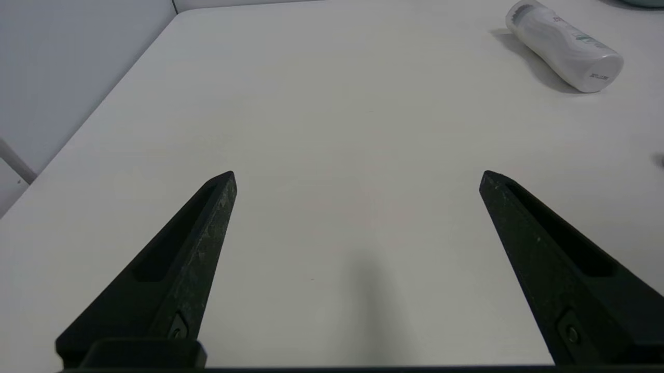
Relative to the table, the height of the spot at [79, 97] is 1.9 cm.
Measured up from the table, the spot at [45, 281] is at 0.0 cm.
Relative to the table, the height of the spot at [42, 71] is 5.6 cm.
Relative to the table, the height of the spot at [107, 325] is 11.6 cm.
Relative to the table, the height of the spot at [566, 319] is 9.6 cm.
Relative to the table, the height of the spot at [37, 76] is 5.6 cm.
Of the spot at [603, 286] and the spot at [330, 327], the spot at [603, 286] is higher.
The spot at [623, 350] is 10.8 cm above the table.
